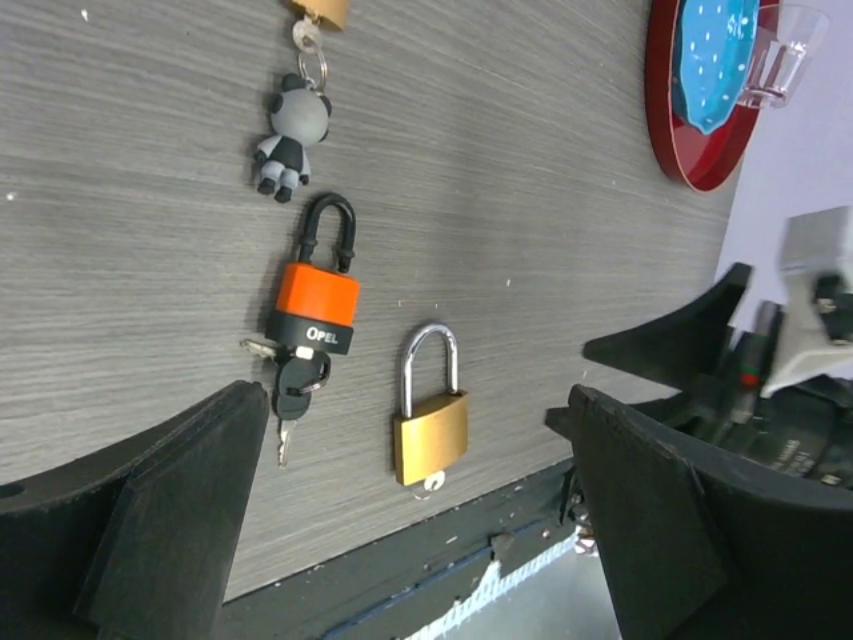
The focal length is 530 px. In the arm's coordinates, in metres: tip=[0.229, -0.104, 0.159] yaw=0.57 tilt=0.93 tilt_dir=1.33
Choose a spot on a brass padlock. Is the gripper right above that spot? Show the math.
Brass padlock: pixel (431, 430)
Going straight down, the gripper lands at: (204, 298)
Gap right in the picture ~ 0.141 m
Gap up in the picture ~ -0.118 m
Picture right, in the arm's axes = (cos(yaw), sin(yaw)) = (cos(0.57), sin(0.57)) = (0.842, 0.540)
Picture up, in the arm's axes = (-sin(yaw), cos(yaw)) = (-0.540, 0.842)
Move = gap right * picture right + gap up * picture up = 0.141 * (0.842, 0.540) + (-0.118) * (-0.540, 0.842) = (0.182, -0.023) m
Target = tip + move = (0.229, -0.104) + (0.182, -0.023) = (0.411, -0.127) m
Distance to move = sqrt(0.182**2 + (-0.023)**2) = 0.183 m
Lined up (within 0.02 m)? 0.183 >= 0.02, so no
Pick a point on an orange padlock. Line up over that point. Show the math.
Orange padlock: pixel (312, 316)
Going straight down, the gripper lands at: (204, 298)
Gap right in the picture ~ 0.044 m
Gap up in the picture ~ -0.013 m
Picture right, in the arm's axes = (cos(yaw), sin(yaw)) = (cos(0.57), sin(0.57)) = (0.842, 0.540)
Picture up, in the arm's axes = (-sin(yaw), cos(yaw)) = (-0.540, 0.842)
Move = gap right * picture right + gap up * picture up = 0.044 * (0.842, 0.540) + (-0.013) * (-0.540, 0.842) = (0.044, 0.013) m
Target = tip + move = (0.229, -0.104) + (0.044, 0.013) = (0.273, -0.091) m
Distance to move = sqrt(0.044**2 + 0.013**2) = 0.046 m
Lined up before moving (within 0.02 m)? 0.046 >= 0.02, so no
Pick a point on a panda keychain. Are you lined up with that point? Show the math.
Panda keychain: pixel (300, 110)
Going straight down, the gripper lands at: (204, 298)
Gap right in the picture ~ 0.048 m
Gap up in the picture ~ 0.086 m
Picture right, in the arm's axes = (cos(yaw), sin(yaw)) = (cos(0.57), sin(0.57)) = (0.842, 0.540)
Picture up, in the arm's axes = (-sin(yaw), cos(yaw)) = (-0.540, 0.842)
Move = gap right * picture right + gap up * picture up = 0.048 * (0.842, 0.540) + 0.086 * (-0.540, 0.842) = (-0.006, 0.098) m
Target = tip + move = (0.229, -0.104) + (-0.006, 0.098) = (0.223, -0.006) m
Distance to move = sqrt((-0.006)**2 + 0.098**2) = 0.098 m
Lined up (within 0.02 m)? 0.098 >= 0.02, so no
